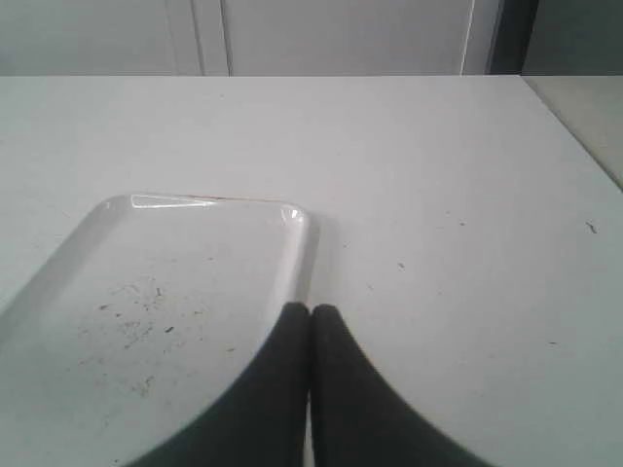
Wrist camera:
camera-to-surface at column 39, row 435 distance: 26 cm
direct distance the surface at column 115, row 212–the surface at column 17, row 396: 18 cm
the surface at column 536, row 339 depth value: 31 cm
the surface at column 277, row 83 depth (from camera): 70 cm
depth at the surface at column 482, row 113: 59 cm
